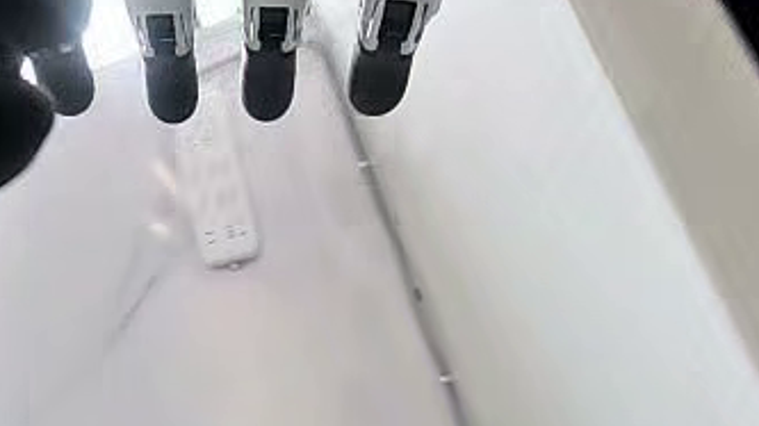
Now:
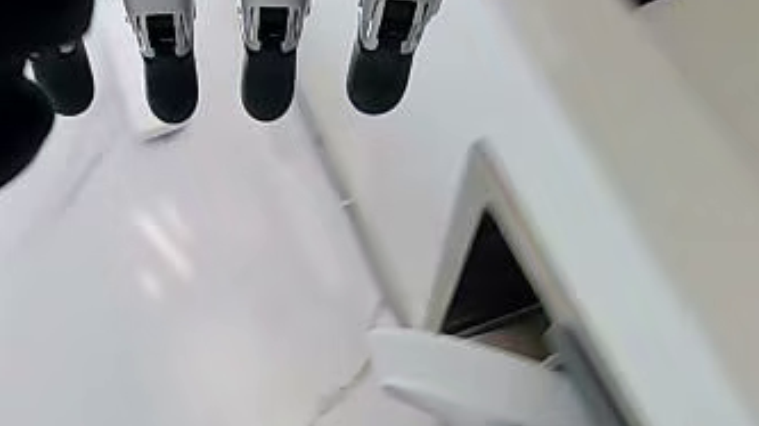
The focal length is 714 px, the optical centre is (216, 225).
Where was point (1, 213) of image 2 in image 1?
[39, 337]
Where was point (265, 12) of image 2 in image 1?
on the gripper
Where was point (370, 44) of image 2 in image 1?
on the gripper
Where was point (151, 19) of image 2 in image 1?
on the gripper
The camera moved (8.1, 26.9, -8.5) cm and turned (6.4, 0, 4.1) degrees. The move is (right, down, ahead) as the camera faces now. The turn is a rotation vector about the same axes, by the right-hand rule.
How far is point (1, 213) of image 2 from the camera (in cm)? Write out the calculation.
Same point in image 1: (39, 337)
Lens distortion: small
Corrected for the turn = (39, 337) rotated by (-6.4, 0, -4.1) degrees = (46, 433)
Shift in y = 433 − 213 = 220 px
Pixels from centre = 433 − 225 = 208 px
Depth = (focal length × move down − pixels from centre × move ahead) / shift = (714 × 26.9 − 208 × (-8.5)) / 220 = (19206.6 − (-1768)) / 220 = 20974.6 / 220 = 95.3 cm
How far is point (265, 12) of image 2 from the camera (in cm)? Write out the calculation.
Same point in image 1: it moves with the camera, so can't triangulate
Depth by eye ≈ 17.5 cm
